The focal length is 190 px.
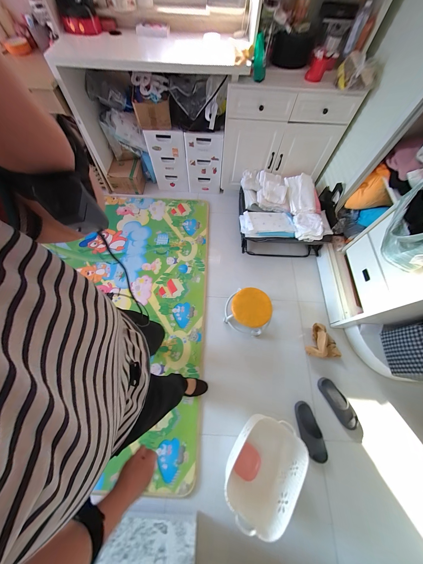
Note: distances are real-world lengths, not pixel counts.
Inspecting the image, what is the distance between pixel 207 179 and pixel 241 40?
769 millimetres

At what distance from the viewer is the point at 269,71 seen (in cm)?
106.1

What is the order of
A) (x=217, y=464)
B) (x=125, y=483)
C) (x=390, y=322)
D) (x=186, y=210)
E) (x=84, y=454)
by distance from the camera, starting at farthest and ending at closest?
(x=186, y=210)
(x=390, y=322)
(x=217, y=464)
(x=125, y=483)
(x=84, y=454)

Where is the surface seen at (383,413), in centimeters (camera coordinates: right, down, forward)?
(97.6, 74.3, 105.6)

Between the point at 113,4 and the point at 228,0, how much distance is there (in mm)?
650

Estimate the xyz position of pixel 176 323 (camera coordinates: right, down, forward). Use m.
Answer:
(-0.234, 0.274, 1.244)

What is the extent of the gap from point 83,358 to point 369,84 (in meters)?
1.734

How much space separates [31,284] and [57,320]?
0.041 metres

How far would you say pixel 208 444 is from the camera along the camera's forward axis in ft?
3.261

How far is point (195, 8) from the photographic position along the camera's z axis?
104.9cm

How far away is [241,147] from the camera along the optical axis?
1.343 metres

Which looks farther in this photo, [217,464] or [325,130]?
[325,130]

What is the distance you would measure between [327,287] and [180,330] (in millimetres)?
1086

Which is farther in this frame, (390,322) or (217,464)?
(390,322)

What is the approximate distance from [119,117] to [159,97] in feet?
1.248

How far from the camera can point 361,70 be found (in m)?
0.978

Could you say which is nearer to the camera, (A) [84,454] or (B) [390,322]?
(A) [84,454]

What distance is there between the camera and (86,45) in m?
1.053

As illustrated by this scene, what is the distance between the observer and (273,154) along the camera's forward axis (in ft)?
4.491

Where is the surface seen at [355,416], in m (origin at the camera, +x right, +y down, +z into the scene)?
(0.792, 0.740, 1.024)

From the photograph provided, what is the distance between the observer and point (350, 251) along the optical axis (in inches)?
49.74

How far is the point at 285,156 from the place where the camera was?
138.2cm

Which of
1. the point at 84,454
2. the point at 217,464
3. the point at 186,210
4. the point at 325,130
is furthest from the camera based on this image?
the point at 186,210
